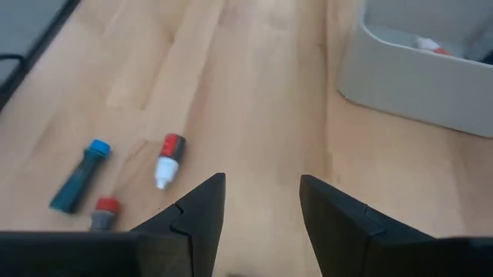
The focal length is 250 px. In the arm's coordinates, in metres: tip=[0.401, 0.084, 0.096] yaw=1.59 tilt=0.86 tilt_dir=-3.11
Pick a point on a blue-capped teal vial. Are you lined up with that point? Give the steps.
Blue-capped teal vial: pixel (67, 198)
Spot straight below the gripper: (259, 225)
Error right in the picture: about -0.155 m
Error up in the picture: about 0.018 m
Picture right, in the arm's axes = (cos(yaw), sin(yaw)) = (cos(1.59), sin(1.59)) = (-0.019, 1.000)
Picture up, in the arm's axes = (-sin(yaw), cos(yaw)) = (-1.000, -0.019)
Move = error right * picture right + error up * picture up = -0.155 * (-0.019, 1.000) + 0.018 * (-1.000, -0.019) = (-0.015, -0.155) m
Target = tip + move = (0.401, 0.084) + (-0.015, -0.155) = (0.386, -0.071) m
Distance to move = sqrt((-0.015)^2 + (-0.155)^2) = 0.156 m
Lined up (within 0.02 m)? 0.156 >= 0.02, so no
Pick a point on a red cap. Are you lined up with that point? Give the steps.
Red cap: pixel (108, 204)
Spot straight below the gripper: (259, 225)
Error right in the picture: about -0.121 m
Error up in the picture: about 0.013 m
Picture right, in the arm's axes = (cos(yaw), sin(yaw)) = (cos(1.59), sin(1.59)) = (-0.019, 1.000)
Picture up, in the arm's axes = (-sin(yaw), cos(yaw)) = (-1.000, -0.019)
Move = error right * picture right + error up * picture up = -0.121 * (-0.019, 1.000) + 0.013 * (-1.000, -0.019) = (-0.011, -0.121) m
Target = tip + move = (0.401, 0.084) + (-0.011, -0.121) = (0.390, -0.037) m
Distance to move = sqrt((-0.011)^2 + (-0.121)^2) = 0.121 m
Lined up (within 0.02 m)? 0.121 >= 0.02, so no
